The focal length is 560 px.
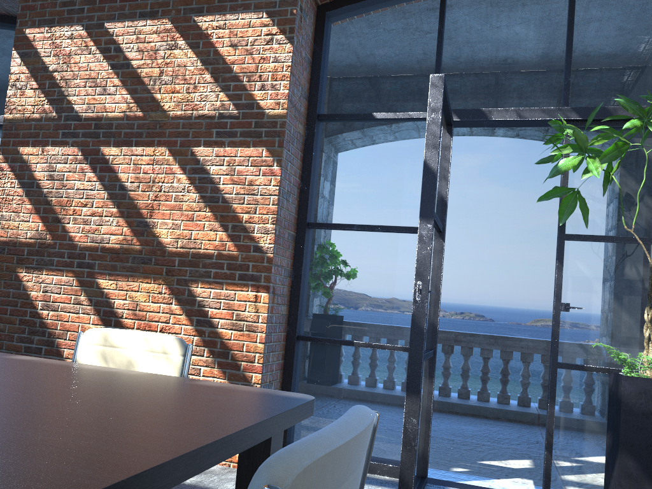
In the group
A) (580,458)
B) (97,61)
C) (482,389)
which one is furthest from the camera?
(482,389)

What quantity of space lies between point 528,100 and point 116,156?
2.96m

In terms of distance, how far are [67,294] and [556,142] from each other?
3546 millimetres

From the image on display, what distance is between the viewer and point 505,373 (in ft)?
22.6

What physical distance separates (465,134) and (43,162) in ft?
17.5

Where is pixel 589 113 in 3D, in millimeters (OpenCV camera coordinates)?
(1702, -991, 3647)

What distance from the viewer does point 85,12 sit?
4.39m

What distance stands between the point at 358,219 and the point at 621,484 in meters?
2.29

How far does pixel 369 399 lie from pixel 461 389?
341cm

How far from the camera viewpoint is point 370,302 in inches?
158

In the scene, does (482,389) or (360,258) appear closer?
(360,258)

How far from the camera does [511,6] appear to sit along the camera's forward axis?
12.9 feet

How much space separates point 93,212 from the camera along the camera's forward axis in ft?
13.7

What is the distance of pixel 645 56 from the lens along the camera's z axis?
366 cm

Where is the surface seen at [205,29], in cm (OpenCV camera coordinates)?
(-86, -171, 406)

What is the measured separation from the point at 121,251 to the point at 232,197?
94 centimetres

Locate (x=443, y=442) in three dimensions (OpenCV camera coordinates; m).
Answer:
(1.04, 1.56, 5.02)

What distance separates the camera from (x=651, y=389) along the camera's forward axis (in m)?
2.84

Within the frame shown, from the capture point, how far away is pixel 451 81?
4.01 m

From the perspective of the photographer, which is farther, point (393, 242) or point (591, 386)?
point (393, 242)

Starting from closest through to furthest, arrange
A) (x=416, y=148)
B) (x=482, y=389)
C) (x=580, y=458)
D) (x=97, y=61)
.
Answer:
(x=580, y=458)
(x=416, y=148)
(x=97, y=61)
(x=482, y=389)

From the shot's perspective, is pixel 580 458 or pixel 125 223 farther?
pixel 125 223

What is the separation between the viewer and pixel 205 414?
4.47 ft
